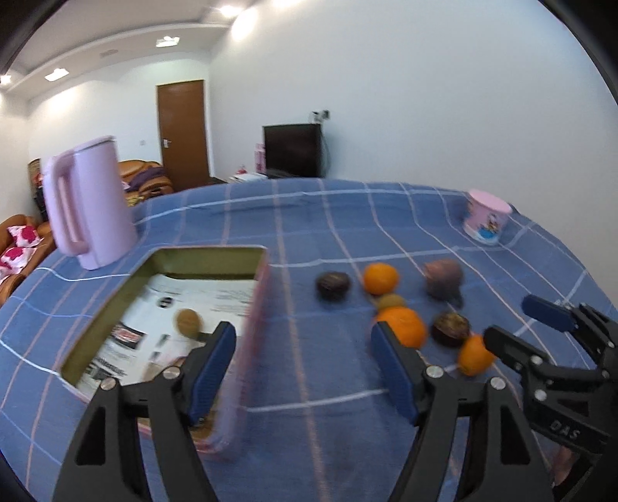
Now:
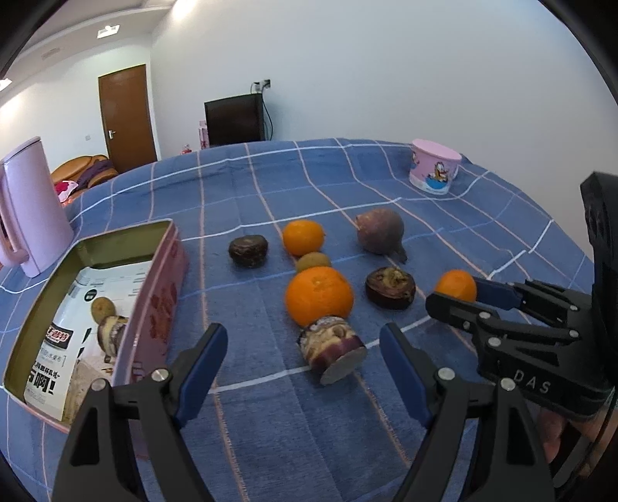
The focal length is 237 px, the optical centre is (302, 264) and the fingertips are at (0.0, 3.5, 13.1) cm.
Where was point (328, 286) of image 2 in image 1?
[409, 324]
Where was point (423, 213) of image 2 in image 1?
[476, 263]
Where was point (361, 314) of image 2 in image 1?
[427, 349]
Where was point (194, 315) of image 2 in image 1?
[283, 337]
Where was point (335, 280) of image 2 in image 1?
[414, 320]
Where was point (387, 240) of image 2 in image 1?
[451, 288]
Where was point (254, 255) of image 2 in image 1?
[341, 291]
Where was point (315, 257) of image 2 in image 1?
[394, 298]
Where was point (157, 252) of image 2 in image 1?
[260, 277]
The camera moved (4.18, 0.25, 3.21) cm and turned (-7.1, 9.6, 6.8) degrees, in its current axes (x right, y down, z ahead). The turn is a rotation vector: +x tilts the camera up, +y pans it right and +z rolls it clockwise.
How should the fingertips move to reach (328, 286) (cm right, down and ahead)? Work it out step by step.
Same point in image 1: (409, 324)
Lens distortion: too large to triangulate
Depth ≈ 15.2 cm
Right of the camera = (x − centre x) × depth ÷ focal length = (328 − 302) × 15.2 ÷ 237 = 1.7 cm
Down from the camera = (y − centre y) × depth ÷ focal length = (286 − 264) × 15.2 ÷ 237 = 1.4 cm
From the fingertips = (right, down, depth) − fingertips = (1.7, 1.4, 15.2) − (0.0, 3.5, 13.1) = (1.7, -2.1, 2.1) cm
Between the fingers? no
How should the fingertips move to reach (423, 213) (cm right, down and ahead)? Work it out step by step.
Same point in image 1: (476, 263)
Lens distortion: too large to triangulate
Depth ≈ 29.3 cm
Right of the camera ≈ 16.8 cm
Down from the camera ≈ -7.1 cm
From the fingertips = (right, down, depth) − fingertips = (16.8, -7.1, 29.3) − (0.0, 3.5, 13.1) = (16.8, -10.6, 16.2) cm
Between the fingers? no
